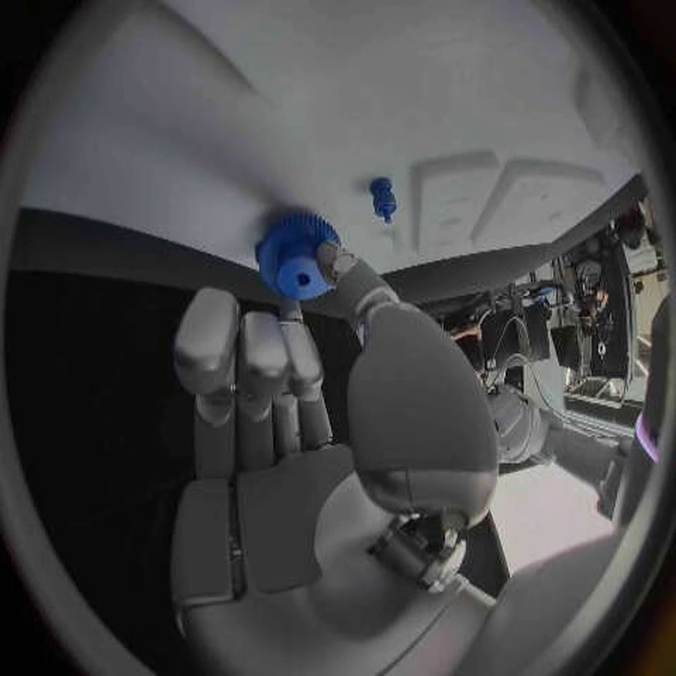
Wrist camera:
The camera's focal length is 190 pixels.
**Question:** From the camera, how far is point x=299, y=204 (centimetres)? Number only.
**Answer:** 11.1

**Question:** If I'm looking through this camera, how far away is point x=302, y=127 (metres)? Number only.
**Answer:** 0.062

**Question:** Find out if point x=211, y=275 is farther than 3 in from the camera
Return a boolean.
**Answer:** True

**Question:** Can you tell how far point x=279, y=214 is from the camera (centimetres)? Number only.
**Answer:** 11.6

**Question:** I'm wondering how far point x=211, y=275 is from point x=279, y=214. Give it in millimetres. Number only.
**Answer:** 123

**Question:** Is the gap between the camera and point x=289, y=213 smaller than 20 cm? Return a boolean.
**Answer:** True

